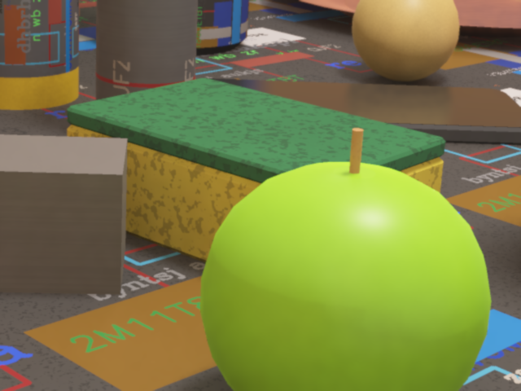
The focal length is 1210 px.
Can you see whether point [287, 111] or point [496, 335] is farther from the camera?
point [287, 111]
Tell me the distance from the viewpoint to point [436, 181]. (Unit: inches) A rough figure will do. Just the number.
16
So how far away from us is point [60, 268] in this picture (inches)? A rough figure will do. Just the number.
14
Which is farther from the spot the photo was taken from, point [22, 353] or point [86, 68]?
point [86, 68]
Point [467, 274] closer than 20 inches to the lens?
yes
